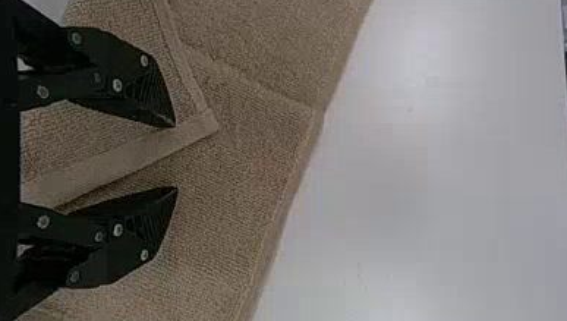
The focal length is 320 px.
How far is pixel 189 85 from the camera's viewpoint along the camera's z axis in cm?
22.2

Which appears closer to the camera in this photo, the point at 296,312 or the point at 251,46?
the point at 296,312

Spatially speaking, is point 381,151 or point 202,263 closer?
point 202,263

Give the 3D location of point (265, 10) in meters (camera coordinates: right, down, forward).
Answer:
(-0.014, -0.118, 0.249)

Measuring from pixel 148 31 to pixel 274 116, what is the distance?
10.5 centimetres

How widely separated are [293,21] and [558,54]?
31.1 cm

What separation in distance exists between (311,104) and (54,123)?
170mm

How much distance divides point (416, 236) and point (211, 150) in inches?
6.73

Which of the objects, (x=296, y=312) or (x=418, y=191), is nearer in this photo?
(x=296, y=312)

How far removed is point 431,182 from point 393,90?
85mm

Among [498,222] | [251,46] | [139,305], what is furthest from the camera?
[498,222]

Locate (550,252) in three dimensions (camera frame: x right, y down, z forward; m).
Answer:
(0.239, 0.083, 0.282)

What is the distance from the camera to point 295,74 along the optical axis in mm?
248

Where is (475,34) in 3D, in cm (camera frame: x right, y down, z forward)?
(19.6, -12.9, 31.9)

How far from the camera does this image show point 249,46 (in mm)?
241

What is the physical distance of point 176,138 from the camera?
0.21 meters

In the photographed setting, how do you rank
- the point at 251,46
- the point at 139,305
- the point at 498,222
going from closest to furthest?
the point at 139,305, the point at 251,46, the point at 498,222

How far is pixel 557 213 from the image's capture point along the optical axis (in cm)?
29.4

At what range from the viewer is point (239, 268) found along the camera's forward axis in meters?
0.21

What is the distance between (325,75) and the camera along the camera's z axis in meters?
0.26

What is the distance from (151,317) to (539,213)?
33.3 centimetres

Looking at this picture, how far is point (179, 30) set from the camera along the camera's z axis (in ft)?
0.76

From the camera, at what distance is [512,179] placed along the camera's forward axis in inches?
11.37
